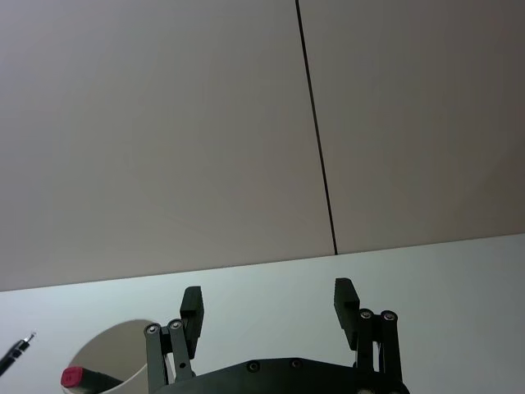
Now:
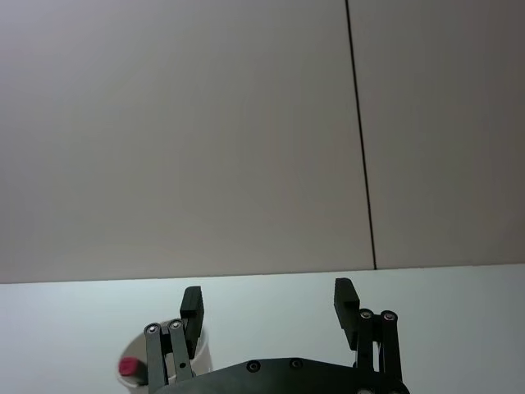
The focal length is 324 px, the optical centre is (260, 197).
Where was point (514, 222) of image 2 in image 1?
[462, 202]
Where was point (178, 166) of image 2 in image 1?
[130, 160]
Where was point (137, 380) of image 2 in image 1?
[84, 390]
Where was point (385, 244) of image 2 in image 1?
[345, 229]
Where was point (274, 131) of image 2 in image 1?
[228, 120]
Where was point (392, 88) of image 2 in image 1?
[344, 73]
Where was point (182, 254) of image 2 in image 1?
[141, 252]
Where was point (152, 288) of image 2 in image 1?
[110, 289]
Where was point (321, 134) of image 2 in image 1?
[277, 121]
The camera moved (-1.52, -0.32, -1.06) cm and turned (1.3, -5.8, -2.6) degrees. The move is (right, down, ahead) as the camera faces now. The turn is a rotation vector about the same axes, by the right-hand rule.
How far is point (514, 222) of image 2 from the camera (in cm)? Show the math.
Same point in image 1: (462, 202)
Lens distortion: small
Without the rotation = (462, 202) rotated by (-1.3, 5.8, 2.6) degrees = (510, 221)
Shift in x = 510 - 514 = -4 px, too small to triangulate
Depth by eye: about 47.3 cm
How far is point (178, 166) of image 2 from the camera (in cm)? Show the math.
Same point in image 1: (130, 160)
Lens distortion: small
Without the rotation = (130, 160) rotated by (-1.3, 5.8, 2.6) degrees = (169, 164)
Shift in x = 169 - 178 = -9 px, too small to triangulate
Depth by eye: about 58.3 cm
